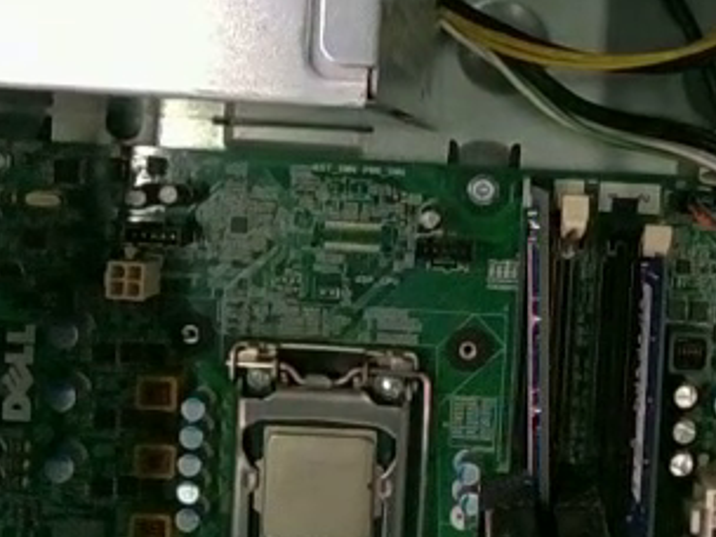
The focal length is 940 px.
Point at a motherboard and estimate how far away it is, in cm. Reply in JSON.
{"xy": [177, 385], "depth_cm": 24.8}
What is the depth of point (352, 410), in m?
0.246
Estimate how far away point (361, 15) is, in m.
0.110
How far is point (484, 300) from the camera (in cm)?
25.1
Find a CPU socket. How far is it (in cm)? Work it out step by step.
Pixel: (326, 441)
Edges: (237, 464), (411, 468)
Size in pixels = √((411 - 237)² + (468 - 464)²) = 174 px
Real size ≈ 4.6 cm
Distance from the camera = focal length × real size / size in pixels = 940 × 4.6 / 174 = 24.9 cm
